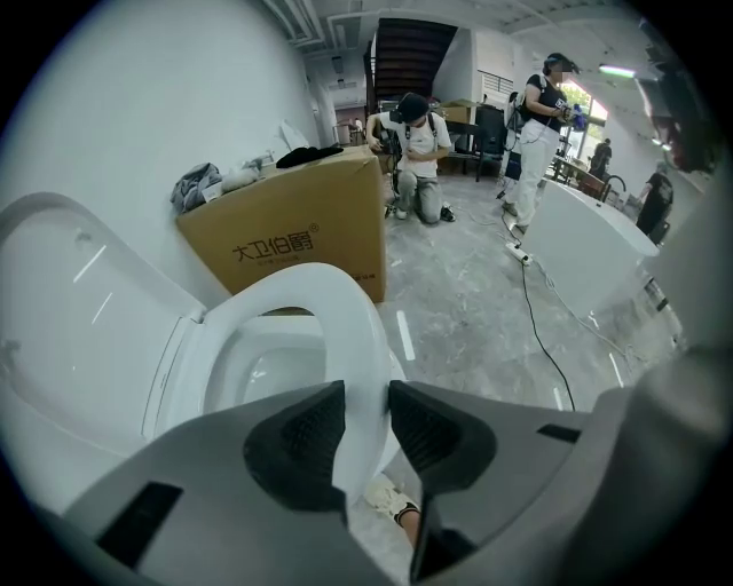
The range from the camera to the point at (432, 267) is 108.6cm.
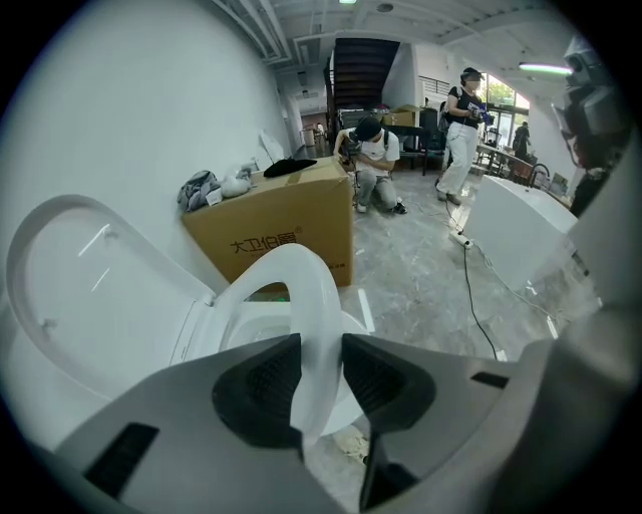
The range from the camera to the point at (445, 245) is 110.4cm.
